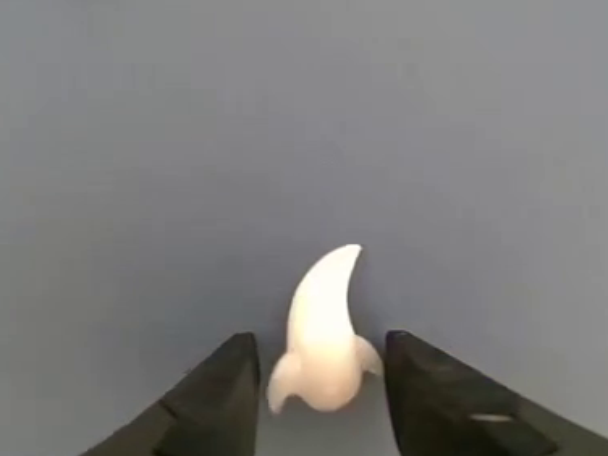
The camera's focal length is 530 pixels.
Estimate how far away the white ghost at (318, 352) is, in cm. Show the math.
Physical size ≈ 2.7 cm
Edge pixels: (305, 273), (329, 410)
Apparent size = sqrt((329 - 305)^2 + (410 - 273)^2) = 139 px
Distance from the camera = focal length * physical size / apparent size = 530 * 2.7 / 139 = 10.3 cm
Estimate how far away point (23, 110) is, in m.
0.092
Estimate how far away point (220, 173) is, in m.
0.097
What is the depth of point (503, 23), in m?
0.097
